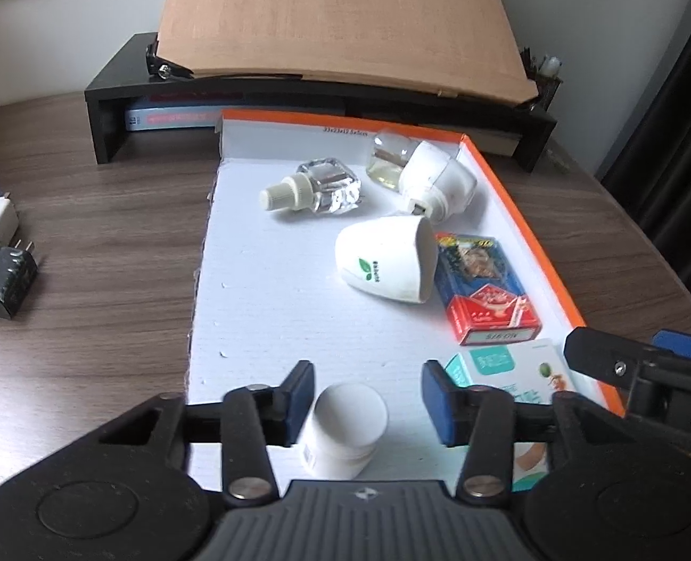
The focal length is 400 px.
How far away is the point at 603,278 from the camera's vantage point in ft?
1.085

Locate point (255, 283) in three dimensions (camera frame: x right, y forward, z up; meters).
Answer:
(-0.058, 0.251, -0.002)

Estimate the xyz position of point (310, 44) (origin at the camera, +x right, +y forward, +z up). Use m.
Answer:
(-0.032, 0.296, 0.201)

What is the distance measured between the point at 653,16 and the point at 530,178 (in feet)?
1.824

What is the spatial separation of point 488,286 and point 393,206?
11.3 cm

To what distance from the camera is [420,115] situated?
15.27 inches

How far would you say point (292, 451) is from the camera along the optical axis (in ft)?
0.601

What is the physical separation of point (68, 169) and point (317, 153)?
0.243 meters

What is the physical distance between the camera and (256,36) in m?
0.296

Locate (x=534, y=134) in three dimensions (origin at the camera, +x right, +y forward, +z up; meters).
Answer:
(0.225, 0.414, 0.176)

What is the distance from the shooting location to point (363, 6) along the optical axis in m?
0.329

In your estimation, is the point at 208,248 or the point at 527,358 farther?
the point at 208,248

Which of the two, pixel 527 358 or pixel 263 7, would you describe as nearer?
pixel 527 358

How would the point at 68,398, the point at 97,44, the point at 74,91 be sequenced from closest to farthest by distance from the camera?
the point at 68,398 → the point at 97,44 → the point at 74,91

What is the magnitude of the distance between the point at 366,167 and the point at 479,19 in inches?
9.74

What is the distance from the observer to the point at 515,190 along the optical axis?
0.405 metres

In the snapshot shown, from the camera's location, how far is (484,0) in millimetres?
380

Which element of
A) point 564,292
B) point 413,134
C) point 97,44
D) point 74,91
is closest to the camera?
point 564,292

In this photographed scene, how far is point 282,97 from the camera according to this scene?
36.7cm

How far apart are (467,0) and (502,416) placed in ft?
1.569

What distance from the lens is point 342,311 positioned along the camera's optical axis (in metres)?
0.248

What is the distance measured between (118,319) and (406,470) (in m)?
0.188
